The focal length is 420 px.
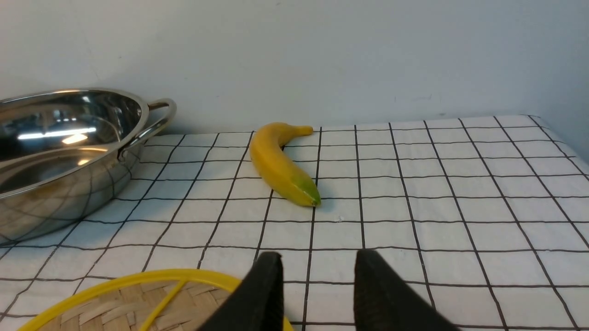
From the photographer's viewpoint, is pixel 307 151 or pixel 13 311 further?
pixel 307 151

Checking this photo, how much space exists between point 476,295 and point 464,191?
5.42 inches

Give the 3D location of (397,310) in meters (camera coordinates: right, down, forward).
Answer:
(0.019, 0.027, 0.083)

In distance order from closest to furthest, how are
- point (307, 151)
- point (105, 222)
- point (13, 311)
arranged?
point (13, 311)
point (105, 222)
point (307, 151)

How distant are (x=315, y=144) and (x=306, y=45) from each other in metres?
0.122

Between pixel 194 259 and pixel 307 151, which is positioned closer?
pixel 194 259

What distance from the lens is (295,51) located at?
1.688 ft

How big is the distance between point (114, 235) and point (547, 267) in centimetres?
38.4

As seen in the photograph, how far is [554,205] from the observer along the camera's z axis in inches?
15.24

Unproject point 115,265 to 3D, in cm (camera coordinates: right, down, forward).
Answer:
(-16.7, 8.2, 37.3)

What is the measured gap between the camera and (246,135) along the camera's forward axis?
0.578 metres

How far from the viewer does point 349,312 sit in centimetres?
30.6

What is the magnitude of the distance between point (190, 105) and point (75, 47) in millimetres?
154

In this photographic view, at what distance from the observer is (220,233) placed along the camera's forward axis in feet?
1.307

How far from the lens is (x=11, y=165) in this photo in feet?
1.722

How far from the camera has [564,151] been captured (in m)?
0.463

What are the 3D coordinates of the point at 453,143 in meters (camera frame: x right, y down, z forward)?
(0.181, -0.036, 0.503)

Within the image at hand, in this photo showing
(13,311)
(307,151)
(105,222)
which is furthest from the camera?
(307,151)

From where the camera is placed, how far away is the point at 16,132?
538 mm

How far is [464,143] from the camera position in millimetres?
501

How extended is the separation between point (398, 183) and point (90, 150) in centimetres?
39.1

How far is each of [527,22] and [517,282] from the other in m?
0.316

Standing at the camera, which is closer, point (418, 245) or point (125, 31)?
point (418, 245)
